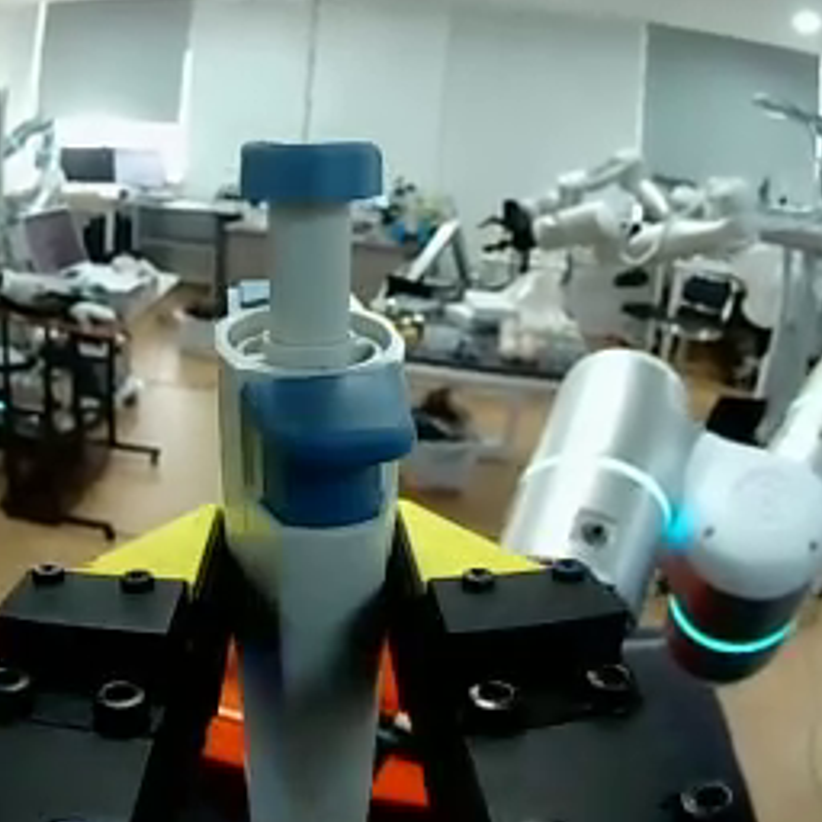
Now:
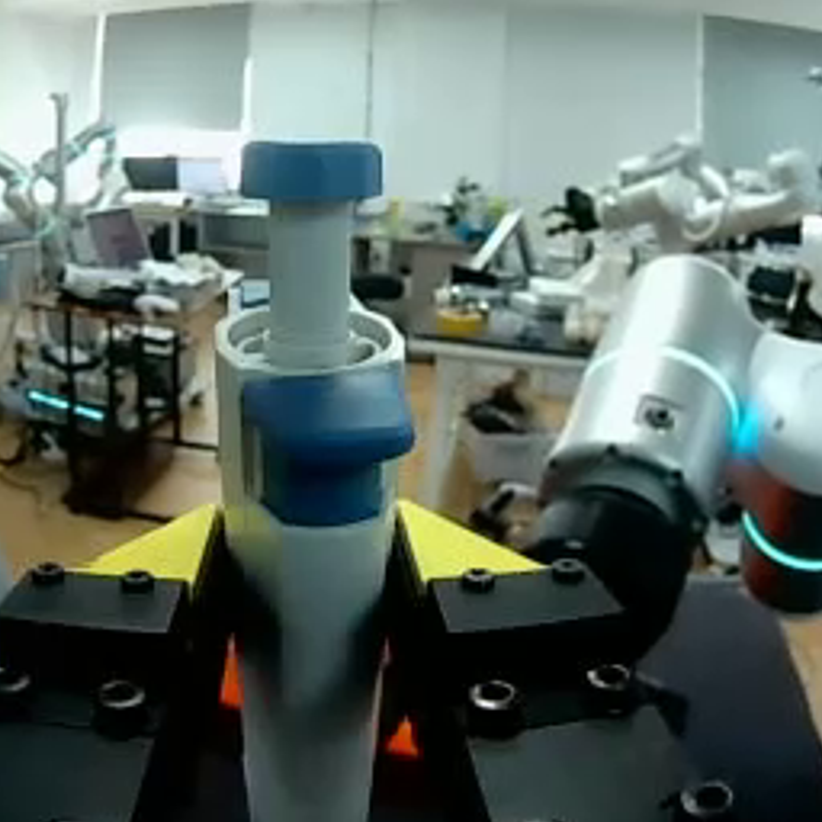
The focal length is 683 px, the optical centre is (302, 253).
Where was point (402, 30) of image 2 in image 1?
[345, 28]
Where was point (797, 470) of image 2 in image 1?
[724, 574]
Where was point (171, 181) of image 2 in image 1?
[107, 173]
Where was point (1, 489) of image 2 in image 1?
out of view
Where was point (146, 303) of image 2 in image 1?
[82, 311]
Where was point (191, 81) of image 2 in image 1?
[129, 73]
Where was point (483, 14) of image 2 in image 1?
[426, 15]
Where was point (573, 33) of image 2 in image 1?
[516, 37]
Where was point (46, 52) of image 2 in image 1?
out of view
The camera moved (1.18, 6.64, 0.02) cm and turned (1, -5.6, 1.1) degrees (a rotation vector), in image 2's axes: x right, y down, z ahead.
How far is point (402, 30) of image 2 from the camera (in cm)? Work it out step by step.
Same point in image 1: (345, 28)
Lens distortion: too large to triangulate
Estimated depth ≈ 521.8 cm
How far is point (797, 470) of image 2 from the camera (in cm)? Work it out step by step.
Same point in image 1: (724, 574)
Lens distortion: too large to triangulate
Estimated depth ≈ 27.1 cm
